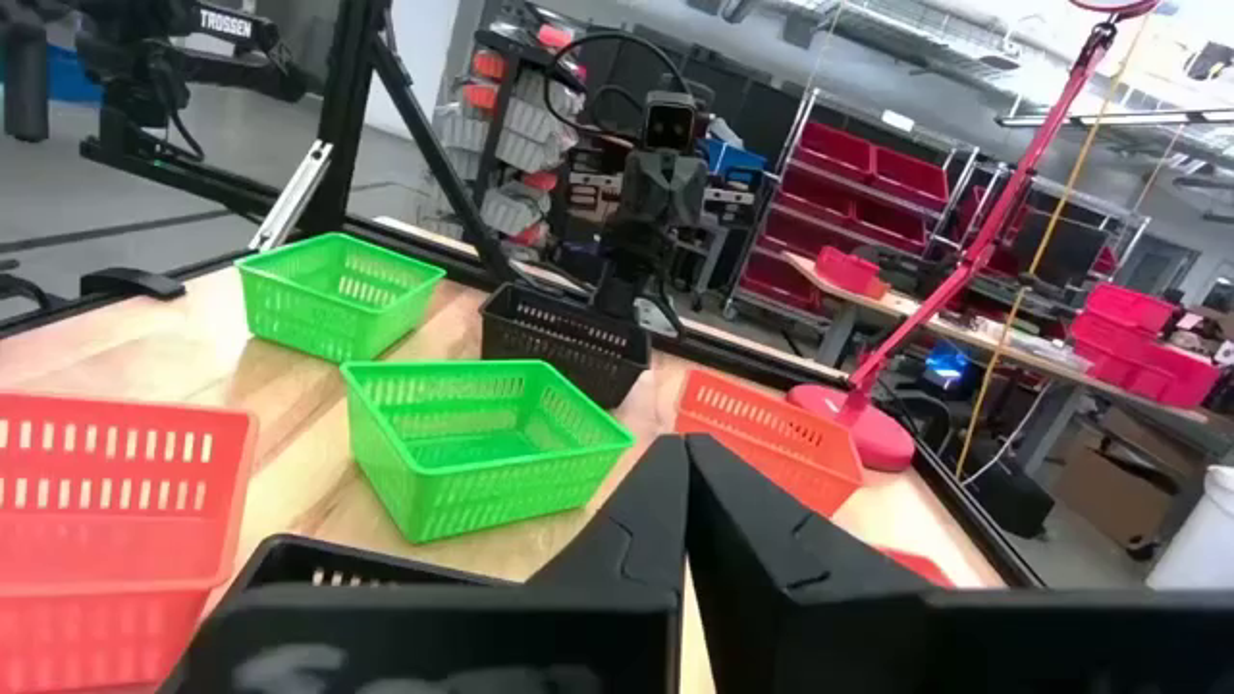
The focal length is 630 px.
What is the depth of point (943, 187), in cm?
401.2
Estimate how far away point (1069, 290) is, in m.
3.317
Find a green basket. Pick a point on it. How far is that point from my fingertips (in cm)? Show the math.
Where the fingertips would meet: at (682, 458), depth ~ 10.9 cm
Green basket: at (486, 444), depth ~ 43.5 cm
Ahead = object depth - fingertip depth = 43.5 - 10.9 = 32.6 cm
Right of the fingertips ~ -10.4 cm
Down from the fingertips ~ 4.6 cm
Straight-line distance = sqrt(ahead**2 + right**2 + down**2) = sqrt(32.6**2 + (-10.4)**2 + 4.6**2) = 34.5 cm
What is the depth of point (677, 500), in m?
0.078
